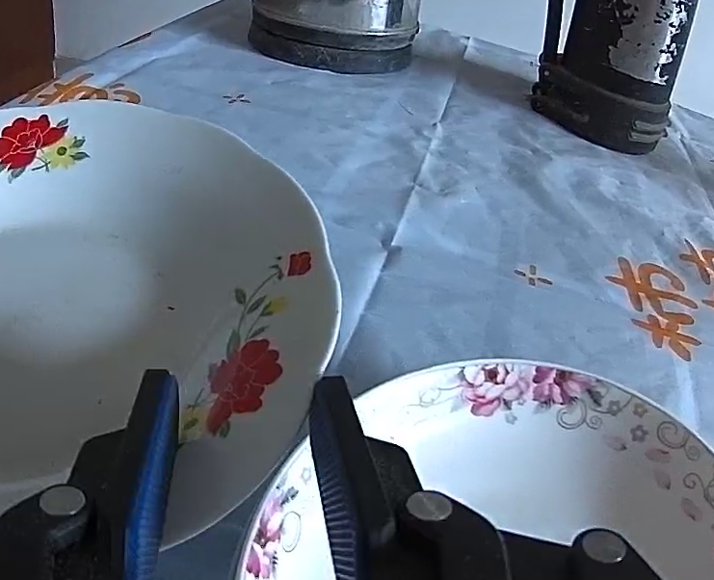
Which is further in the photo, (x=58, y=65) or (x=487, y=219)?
(x=58, y=65)

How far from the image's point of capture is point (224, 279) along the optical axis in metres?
0.161

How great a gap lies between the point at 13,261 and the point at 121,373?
5.8cm

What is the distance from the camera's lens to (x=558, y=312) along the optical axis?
0.942 feet

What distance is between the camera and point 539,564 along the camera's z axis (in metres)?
0.077

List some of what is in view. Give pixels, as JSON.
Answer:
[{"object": "pink-flower plate", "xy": [570, 527]}]

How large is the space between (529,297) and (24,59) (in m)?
2.356

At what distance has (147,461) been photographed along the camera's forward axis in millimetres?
87

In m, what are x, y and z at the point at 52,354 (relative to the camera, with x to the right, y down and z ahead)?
(-0.084, 0.019, 0.150)

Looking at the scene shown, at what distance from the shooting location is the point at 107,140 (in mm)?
185

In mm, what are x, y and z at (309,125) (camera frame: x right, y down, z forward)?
(-31, -112, 394)

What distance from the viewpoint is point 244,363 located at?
0.135m

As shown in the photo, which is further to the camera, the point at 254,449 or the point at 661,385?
the point at 661,385

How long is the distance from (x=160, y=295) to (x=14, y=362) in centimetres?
4.7

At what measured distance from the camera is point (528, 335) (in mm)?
270

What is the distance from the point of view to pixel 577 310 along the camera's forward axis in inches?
11.44

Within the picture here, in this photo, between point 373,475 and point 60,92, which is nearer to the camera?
point 373,475

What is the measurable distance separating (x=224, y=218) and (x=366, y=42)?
368 millimetres
